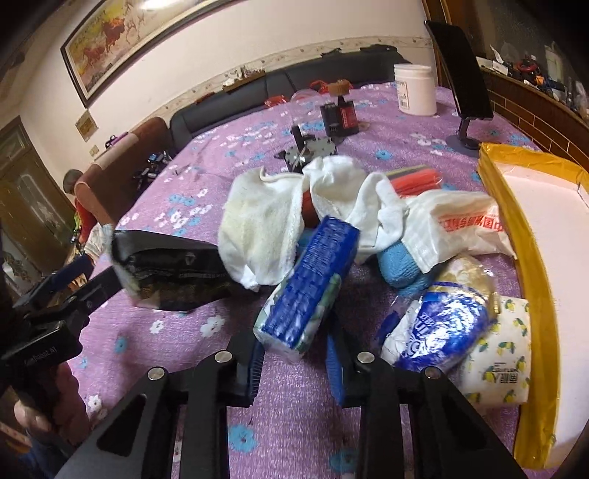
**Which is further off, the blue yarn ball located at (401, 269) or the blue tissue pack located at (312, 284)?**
the blue yarn ball

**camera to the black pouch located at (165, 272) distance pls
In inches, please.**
around 5.1in

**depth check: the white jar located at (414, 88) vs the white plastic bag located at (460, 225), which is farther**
the white jar

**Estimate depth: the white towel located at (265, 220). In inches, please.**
around 5.5in

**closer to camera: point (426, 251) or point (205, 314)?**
point (426, 251)

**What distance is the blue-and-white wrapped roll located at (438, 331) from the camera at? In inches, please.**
around 3.9in

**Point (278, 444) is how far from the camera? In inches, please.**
around 4.2in

